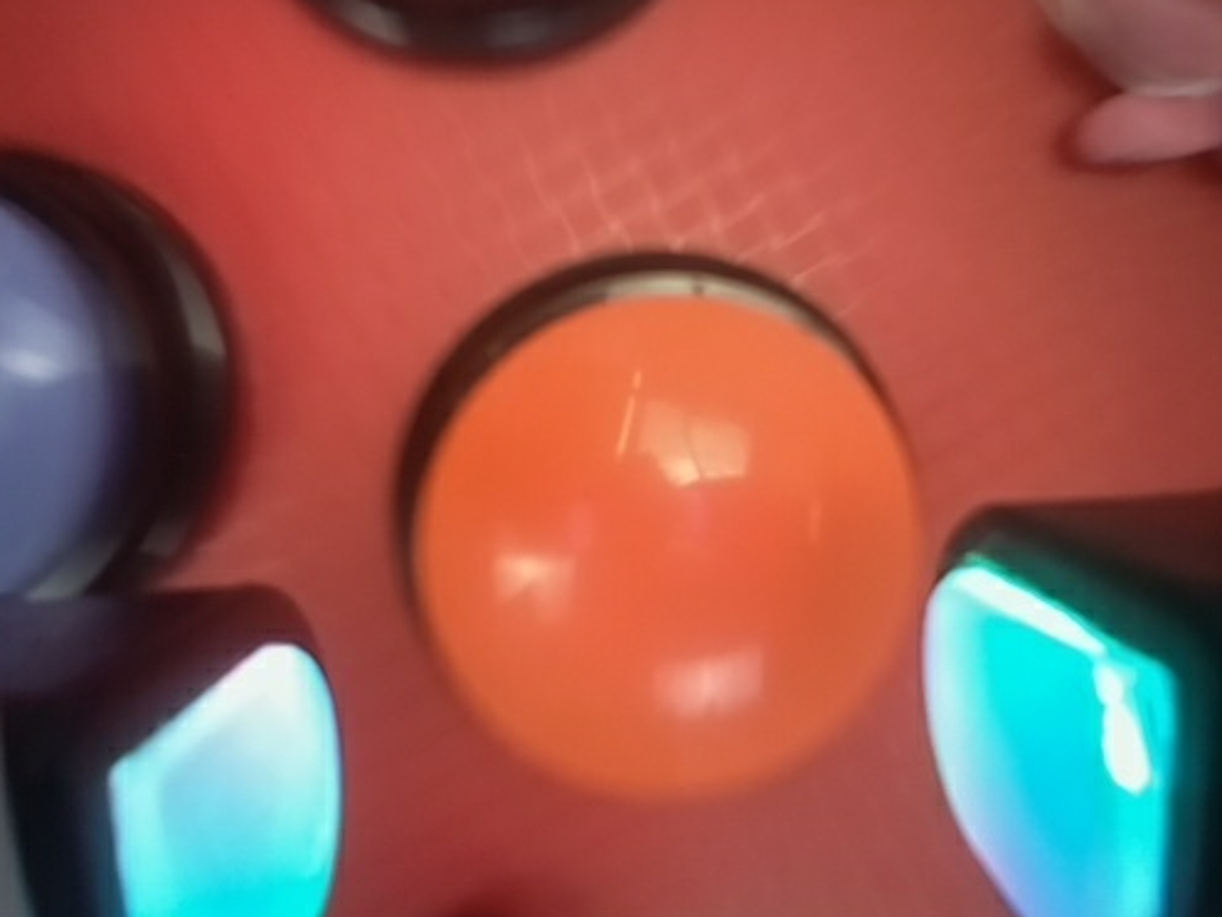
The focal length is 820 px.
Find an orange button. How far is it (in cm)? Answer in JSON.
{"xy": [666, 518], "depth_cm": 11.3}
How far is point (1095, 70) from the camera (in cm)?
15.7
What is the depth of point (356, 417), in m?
0.14
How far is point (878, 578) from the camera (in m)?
0.12
